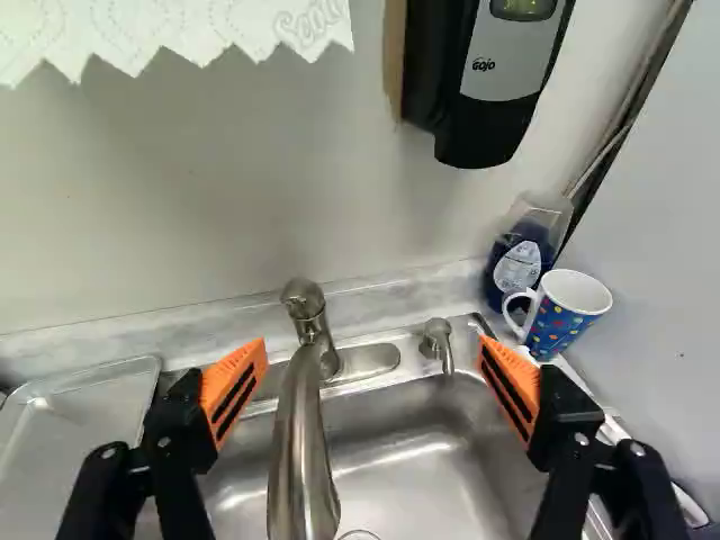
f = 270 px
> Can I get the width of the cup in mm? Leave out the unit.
90
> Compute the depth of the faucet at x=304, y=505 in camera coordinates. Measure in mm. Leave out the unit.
174
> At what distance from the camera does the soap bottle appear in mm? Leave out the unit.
401
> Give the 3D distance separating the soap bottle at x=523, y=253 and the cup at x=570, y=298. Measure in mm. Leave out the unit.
88
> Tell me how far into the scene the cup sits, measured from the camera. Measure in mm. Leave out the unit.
371
